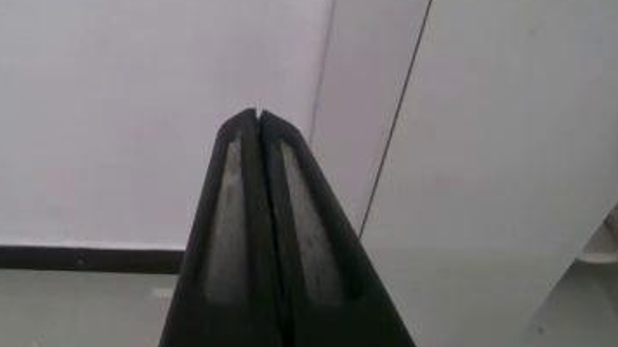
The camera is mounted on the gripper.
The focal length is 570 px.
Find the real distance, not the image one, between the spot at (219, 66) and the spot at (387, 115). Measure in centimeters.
About 31.6 cm apart.
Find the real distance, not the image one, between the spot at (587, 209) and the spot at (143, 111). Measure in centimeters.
About 52.5 cm apart.
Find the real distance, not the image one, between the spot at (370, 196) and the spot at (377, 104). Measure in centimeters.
About 8.6 cm apart.
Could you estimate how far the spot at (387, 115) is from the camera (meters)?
That's 0.473 m.
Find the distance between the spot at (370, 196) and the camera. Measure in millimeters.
About 534 mm.
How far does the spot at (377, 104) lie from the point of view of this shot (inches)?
The spot at (377, 104) sits about 19.8 in away.
